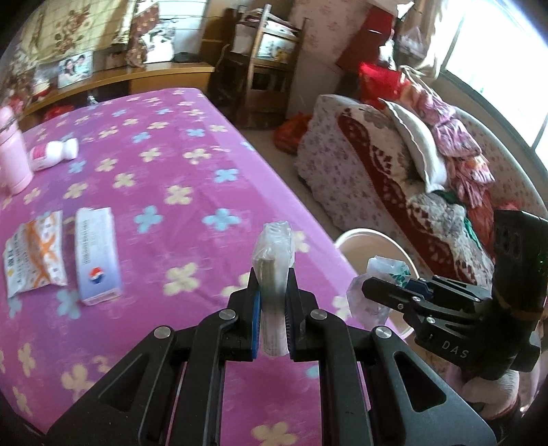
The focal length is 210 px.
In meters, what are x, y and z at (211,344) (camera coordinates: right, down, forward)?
(-0.020, 0.041, 0.061)

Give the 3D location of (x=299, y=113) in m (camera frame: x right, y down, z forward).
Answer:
(0.197, -0.781, 1.337)

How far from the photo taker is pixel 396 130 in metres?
0.664

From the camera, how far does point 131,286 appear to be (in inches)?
6.88

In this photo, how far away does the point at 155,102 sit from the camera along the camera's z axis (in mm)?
452

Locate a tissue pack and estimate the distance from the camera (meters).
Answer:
(274, 254), 0.099 meters

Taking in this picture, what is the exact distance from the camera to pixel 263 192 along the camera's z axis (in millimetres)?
317

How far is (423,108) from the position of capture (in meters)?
0.684

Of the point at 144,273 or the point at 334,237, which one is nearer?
the point at 144,273

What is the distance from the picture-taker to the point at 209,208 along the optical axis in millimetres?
268

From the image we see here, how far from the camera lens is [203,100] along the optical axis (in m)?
0.510

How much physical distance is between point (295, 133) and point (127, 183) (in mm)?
1147

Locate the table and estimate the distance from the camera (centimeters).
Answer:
(171, 192), 26.8 centimeters

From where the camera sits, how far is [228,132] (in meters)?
0.413

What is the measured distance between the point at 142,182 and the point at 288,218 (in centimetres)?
22.3

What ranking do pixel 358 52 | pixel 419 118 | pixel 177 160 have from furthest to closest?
pixel 358 52
pixel 419 118
pixel 177 160

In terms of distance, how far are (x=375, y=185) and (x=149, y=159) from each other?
0.691 meters

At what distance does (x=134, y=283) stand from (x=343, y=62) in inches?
67.98
